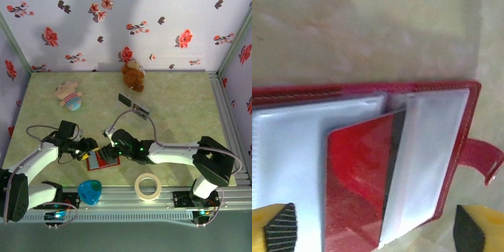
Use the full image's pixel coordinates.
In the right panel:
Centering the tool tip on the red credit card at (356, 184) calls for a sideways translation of 0.9 cm to the left.
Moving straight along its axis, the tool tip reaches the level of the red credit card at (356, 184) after 3.5 cm.
